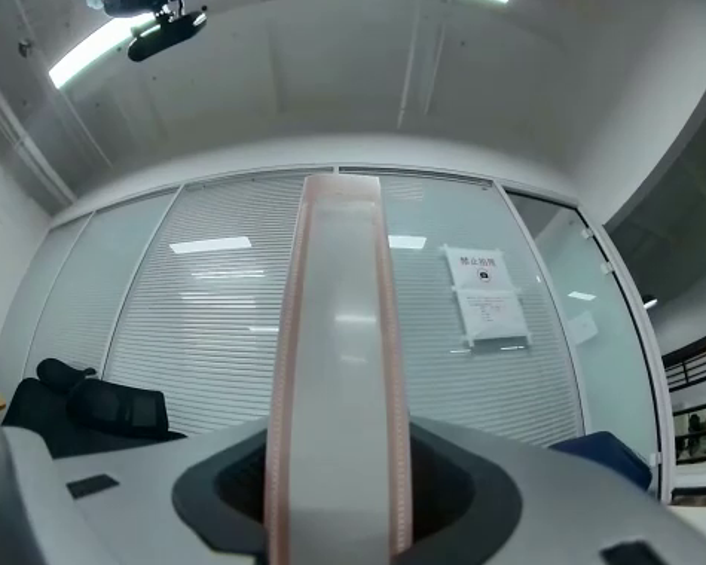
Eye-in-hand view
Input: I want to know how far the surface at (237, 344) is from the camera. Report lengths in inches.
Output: 29.7
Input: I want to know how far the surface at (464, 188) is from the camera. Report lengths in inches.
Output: 52.6
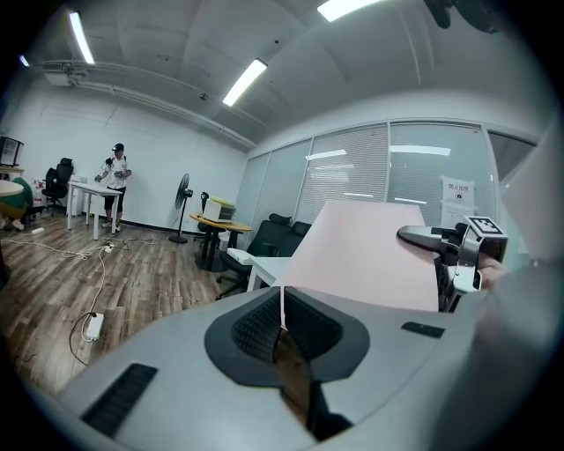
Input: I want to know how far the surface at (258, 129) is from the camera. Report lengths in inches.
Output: 119.6
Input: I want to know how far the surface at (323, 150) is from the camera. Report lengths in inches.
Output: 64.0
